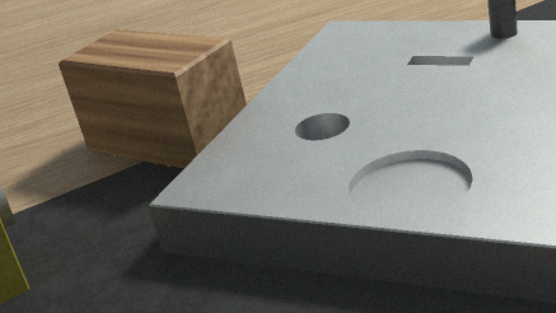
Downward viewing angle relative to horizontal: 29 deg
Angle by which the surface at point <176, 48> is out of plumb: 90 deg
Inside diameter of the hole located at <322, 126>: 1.9 cm
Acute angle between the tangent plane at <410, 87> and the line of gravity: 90 deg
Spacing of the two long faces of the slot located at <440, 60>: 0.8 cm
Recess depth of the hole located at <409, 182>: 0.3 cm
